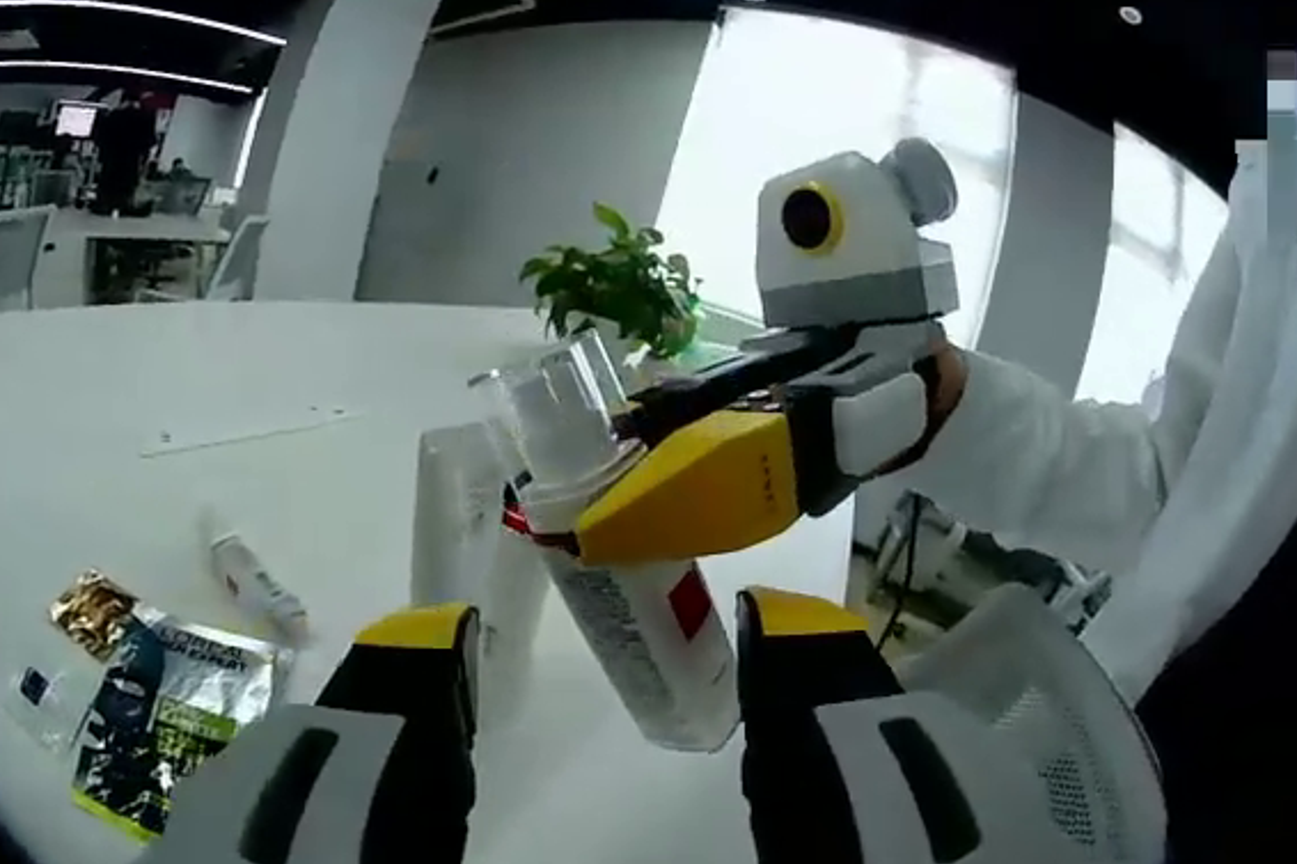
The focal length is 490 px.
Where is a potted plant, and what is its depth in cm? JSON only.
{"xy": [617, 283], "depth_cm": 95.3}
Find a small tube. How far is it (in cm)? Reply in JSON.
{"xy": [255, 580], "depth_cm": 22.2}
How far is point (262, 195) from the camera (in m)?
2.149
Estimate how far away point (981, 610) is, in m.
0.209
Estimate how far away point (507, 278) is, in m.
2.946
